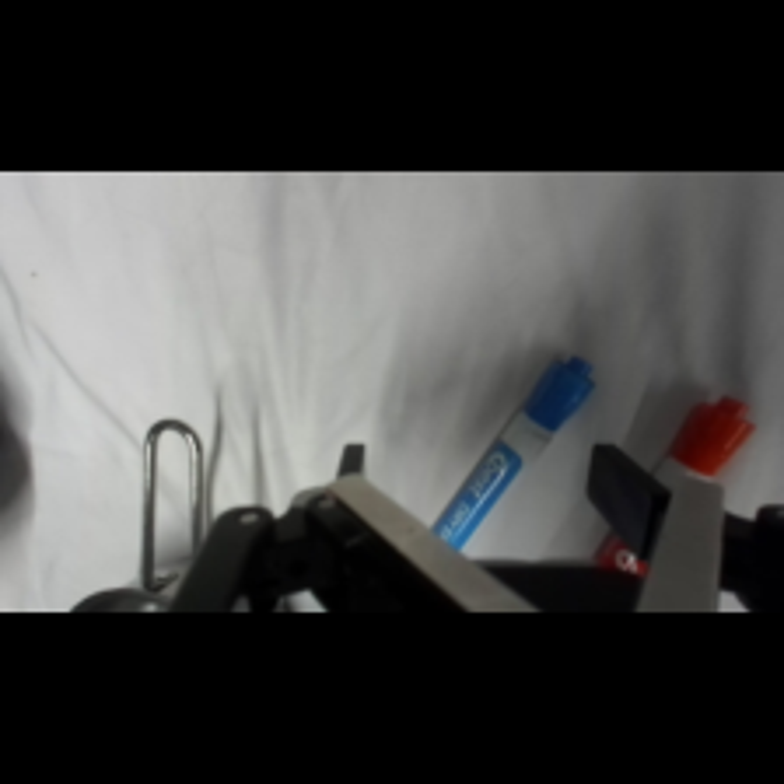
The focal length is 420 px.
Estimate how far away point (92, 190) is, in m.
0.200
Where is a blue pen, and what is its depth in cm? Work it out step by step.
Location: (519, 446)
Opposite edges: (499, 439), (529, 463)
Size in the image = sqrt((529 - 499)^2 + (463 - 439)^2) = 38 px
Real size: about 1.5 cm
Distance = focal length * real size / size in the image = 420 * 1.5 / 38 = 16.6 cm
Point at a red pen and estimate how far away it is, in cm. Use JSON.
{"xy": [712, 432], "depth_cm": 15.2}
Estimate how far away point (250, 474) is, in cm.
21.1
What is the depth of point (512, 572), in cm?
8.5
